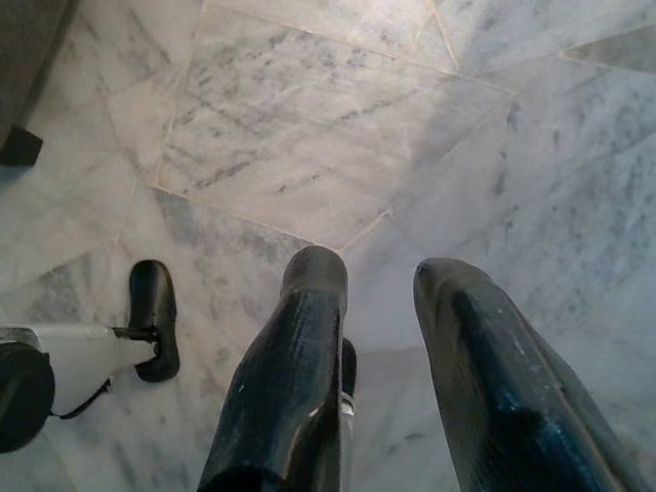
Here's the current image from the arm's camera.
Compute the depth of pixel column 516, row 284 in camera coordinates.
about 63.2 cm
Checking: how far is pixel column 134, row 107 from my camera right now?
about 67.7 cm
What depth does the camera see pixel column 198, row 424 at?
about 66.4 cm
